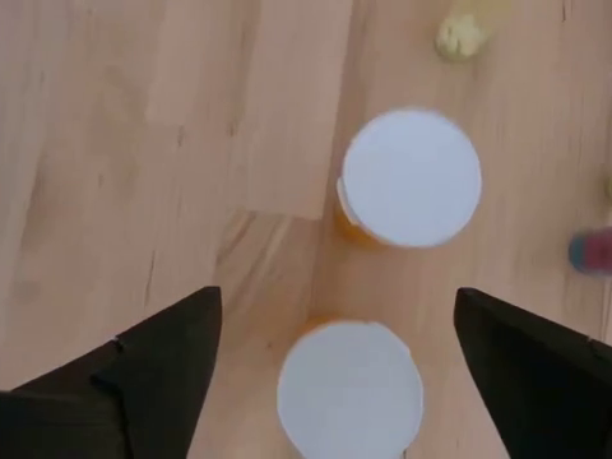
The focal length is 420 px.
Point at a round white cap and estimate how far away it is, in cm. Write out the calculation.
Position in the image: (351, 386)
Edges: (278, 390), (422, 390)
Span in pixels = 422 − 278 = 144 px
Actual span ≈ 4.6 cm
Distance = focal length × actual span / span in pixels = 420 × 4.6 / 144 = 13.4 cm
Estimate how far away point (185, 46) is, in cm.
20.3
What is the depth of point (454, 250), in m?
0.197
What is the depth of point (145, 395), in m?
0.066
